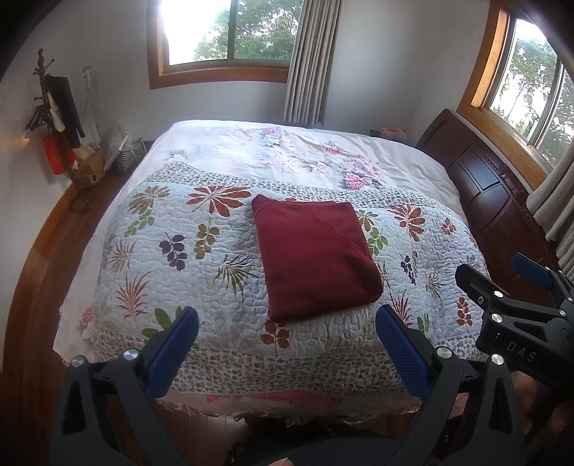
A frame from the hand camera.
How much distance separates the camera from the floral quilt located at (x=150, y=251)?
44 centimetres

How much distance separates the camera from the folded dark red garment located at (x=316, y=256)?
43 centimetres

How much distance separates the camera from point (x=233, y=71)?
150 centimetres

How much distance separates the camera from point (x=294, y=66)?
138 centimetres

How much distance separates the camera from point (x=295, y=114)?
175 centimetres

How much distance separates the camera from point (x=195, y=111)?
176 centimetres

